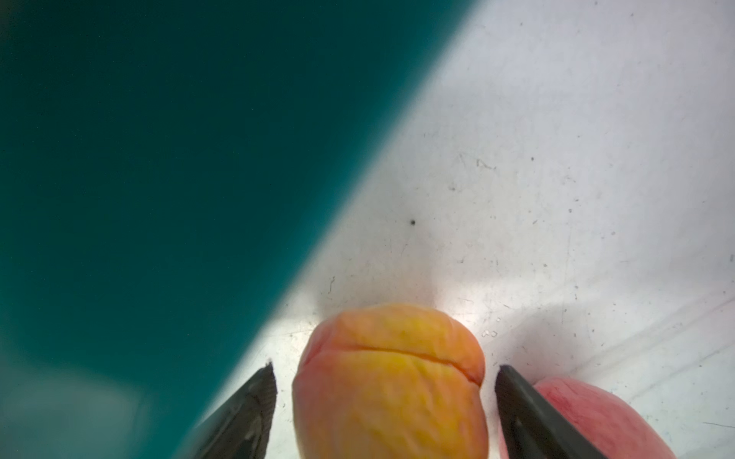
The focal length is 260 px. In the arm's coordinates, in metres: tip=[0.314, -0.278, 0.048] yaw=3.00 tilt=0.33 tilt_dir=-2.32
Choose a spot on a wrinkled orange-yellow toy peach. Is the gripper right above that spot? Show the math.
Wrinkled orange-yellow toy peach: pixel (391, 401)
Where the gripper would land: (380, 376)
Error right in the image ≈ -0.002 m
Error up in the image ≈ 0.011 m (measured parallel to the ground, though from here the point appears below the landing spot)
Image right, in the arm's axes = (cos(yaw), sin(yaw)) = (cos(3.00), sin(3.00)) = (-0.990, 0.141)
Image up, in the arm's axes = (-sin(yaw), cos(yaw)) = (-0.141, -0.990)
Move = error right * image right + error up * image up = -0.002 * (-0.990, 0.141) + 0.011 * (-0.141, -0.990) = (0.000, -0.011) m
New position = tip + move = (0.314, -0.278) + (0.000, -0.011) = (0.314, -0.289) m
Distance to move = sqrt(0.000^2 + (-0.011)^2) = 0.011 m
Lined up (within 0.02 m)? 0.011 < 0.02, so yes
